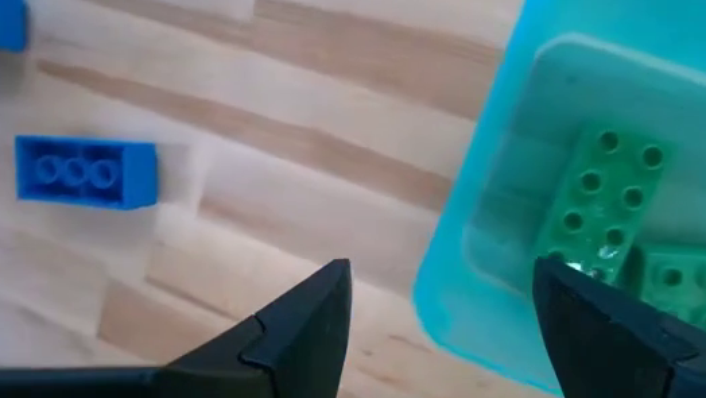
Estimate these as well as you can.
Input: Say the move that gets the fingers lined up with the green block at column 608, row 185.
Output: The planar move that aligns the end effector with the green block at column 608, row 185 is 6.6 cm right and 0.3 cm up.
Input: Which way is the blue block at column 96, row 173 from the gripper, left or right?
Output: To line up with the blue block at column 96, row 173, the gripper must shift left.
